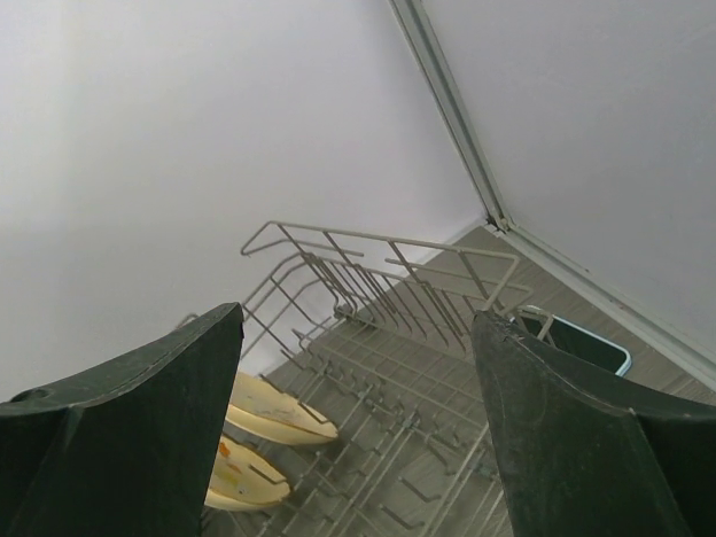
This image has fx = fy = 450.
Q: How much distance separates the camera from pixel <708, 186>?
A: 34.4 cm.
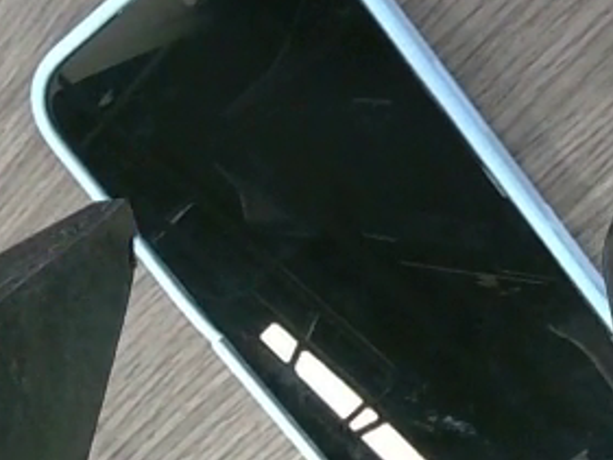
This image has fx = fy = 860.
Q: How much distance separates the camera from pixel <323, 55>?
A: 16.6 cm.
